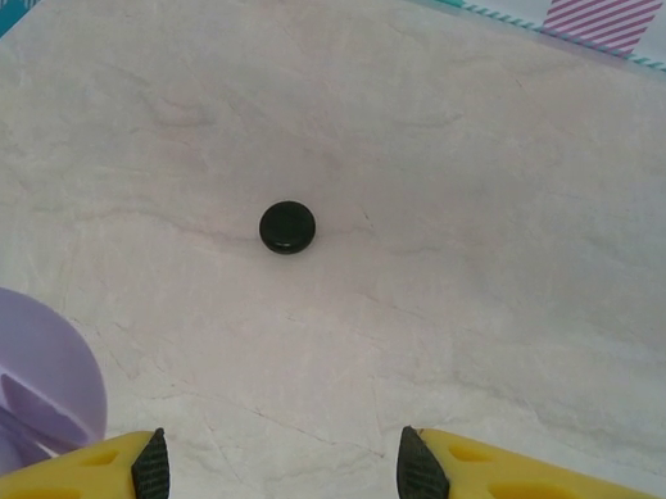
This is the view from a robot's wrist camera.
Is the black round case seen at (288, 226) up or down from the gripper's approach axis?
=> Down
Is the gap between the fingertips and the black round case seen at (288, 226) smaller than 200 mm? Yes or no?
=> No
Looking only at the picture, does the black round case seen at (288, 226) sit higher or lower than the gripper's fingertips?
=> Higher
